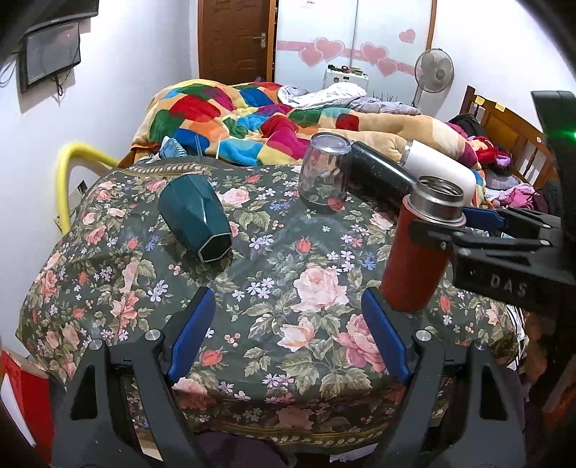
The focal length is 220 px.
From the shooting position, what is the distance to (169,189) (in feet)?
0.735

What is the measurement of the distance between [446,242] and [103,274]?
0.420 metres

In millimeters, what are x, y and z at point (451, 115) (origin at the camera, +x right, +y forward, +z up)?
(1404, 1312, 1006)

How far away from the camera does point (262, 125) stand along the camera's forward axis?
2.261 ft

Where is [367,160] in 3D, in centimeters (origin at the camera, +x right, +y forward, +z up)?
(11.5, 29.8, 10.5)

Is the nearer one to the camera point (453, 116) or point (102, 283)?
point (102, 283)

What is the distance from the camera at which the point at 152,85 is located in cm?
135.0

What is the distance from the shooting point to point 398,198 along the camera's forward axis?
0.275 meters

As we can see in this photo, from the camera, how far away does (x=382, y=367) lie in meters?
0.171

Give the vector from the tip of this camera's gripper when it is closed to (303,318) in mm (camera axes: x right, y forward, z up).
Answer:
(15, 75, -50)

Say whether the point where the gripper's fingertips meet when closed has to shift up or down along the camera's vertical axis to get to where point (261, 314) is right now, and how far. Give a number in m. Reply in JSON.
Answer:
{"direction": "down", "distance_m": 0.046}

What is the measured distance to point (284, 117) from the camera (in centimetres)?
64.8

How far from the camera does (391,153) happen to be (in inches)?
23.40

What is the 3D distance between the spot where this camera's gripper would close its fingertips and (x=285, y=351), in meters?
0.092

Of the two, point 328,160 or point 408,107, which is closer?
point 328,160

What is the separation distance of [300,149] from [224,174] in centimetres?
29.6

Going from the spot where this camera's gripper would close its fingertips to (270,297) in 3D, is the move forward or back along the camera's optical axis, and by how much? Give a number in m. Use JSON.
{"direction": "forward", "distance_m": 0.089}

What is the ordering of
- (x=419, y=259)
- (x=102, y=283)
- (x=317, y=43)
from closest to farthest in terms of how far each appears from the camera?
(x=419, y=259) < (x=102, y=283) < (x=317, y=43)

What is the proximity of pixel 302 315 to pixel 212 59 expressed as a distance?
292.6 cm

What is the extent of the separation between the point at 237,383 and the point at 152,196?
0.320 meters

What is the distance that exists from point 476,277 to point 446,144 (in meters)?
0.738

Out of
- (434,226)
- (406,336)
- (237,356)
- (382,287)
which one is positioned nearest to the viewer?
(406,336)

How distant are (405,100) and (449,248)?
2397mm

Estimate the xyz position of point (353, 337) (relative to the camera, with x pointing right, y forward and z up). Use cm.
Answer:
(6.4, 19.3, -10.3)

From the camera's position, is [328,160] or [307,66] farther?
[307,66]

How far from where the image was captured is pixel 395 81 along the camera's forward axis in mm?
1627

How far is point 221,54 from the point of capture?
6.270 ft
